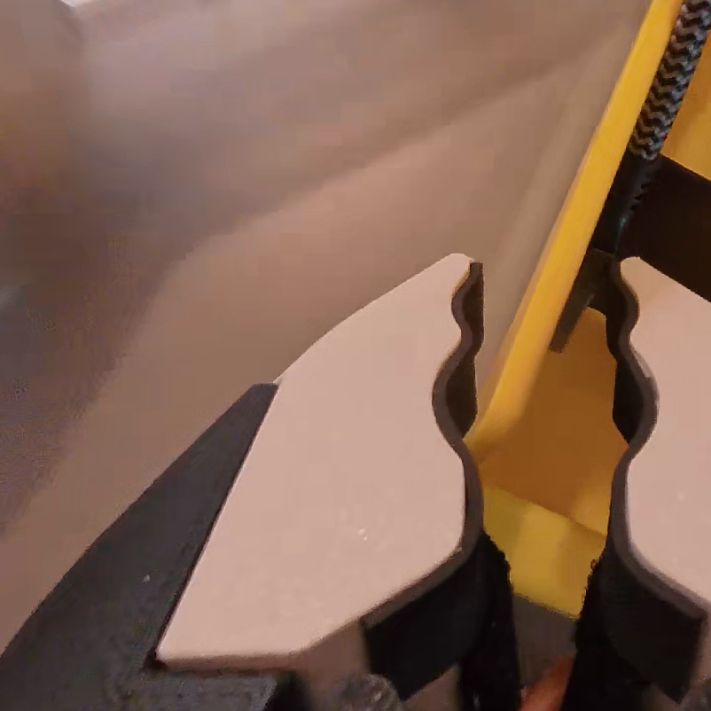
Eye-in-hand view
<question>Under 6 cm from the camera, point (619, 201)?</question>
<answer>no</answer>
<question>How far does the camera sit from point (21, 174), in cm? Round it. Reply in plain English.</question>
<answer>In camera coordinates, point (21, 174) has a depth of 20 cm.</answer>
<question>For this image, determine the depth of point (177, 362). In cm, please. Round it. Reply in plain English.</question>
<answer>In camera coordinates, point (177, 362) has a depth of 19 cm.</answer>
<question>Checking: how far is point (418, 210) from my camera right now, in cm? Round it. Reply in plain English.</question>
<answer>The estimated depth of point (418, 210) from the camera is 20 cm.</answer>
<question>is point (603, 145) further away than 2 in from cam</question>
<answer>yes</answer>
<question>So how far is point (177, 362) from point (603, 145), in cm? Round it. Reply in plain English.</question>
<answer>The distance from point (177, 362) to point (603, 145) is 12 cm.</answer>
